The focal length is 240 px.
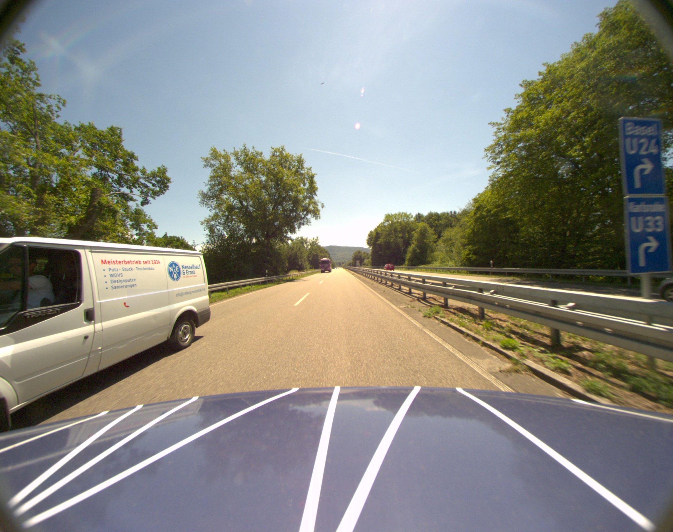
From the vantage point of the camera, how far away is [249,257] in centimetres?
2643

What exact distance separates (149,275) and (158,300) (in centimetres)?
44

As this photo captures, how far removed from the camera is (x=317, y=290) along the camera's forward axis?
15906mm

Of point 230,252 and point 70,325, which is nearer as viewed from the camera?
point 70,325

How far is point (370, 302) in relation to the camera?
33.5 ft

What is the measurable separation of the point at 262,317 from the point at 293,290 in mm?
8641

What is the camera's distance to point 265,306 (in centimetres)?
1027

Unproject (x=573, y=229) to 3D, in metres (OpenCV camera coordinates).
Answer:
(16.55, -2.74, 16.57)

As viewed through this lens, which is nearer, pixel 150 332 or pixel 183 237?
pixel 150 332

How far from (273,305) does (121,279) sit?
7257 millimetres

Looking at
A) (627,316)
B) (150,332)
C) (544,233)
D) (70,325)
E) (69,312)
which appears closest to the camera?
(70,325)

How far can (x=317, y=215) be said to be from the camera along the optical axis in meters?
31.2

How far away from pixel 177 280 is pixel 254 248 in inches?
1058

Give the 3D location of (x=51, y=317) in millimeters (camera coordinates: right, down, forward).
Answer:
(-3425, 581, 2827)

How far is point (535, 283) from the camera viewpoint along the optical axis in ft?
49.6

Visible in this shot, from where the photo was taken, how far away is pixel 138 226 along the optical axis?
23.8 m

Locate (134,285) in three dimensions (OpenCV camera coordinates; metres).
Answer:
(-3.05, 0.26, 3.54)

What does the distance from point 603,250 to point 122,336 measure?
79.9ft

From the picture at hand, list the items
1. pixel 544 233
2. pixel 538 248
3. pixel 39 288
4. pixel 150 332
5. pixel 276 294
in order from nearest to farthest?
pixel 39 288 → pixel 150 332 → pixel 276 294 → pixel 544 233 → pixel 538 248

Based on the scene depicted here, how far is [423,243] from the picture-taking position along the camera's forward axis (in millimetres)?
55371

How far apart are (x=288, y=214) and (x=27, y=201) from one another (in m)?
20.7

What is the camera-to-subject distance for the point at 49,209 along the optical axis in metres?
12.6
